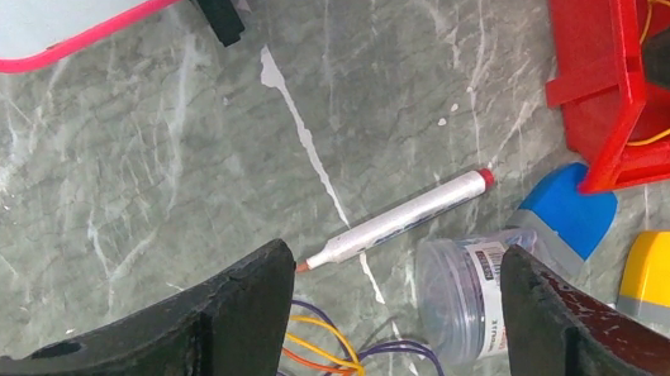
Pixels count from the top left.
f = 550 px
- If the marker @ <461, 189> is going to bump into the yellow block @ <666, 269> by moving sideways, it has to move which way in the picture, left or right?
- Right.
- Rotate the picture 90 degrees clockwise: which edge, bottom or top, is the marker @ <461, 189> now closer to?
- Bottom.
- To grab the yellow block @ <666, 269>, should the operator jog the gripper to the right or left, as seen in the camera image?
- Right.
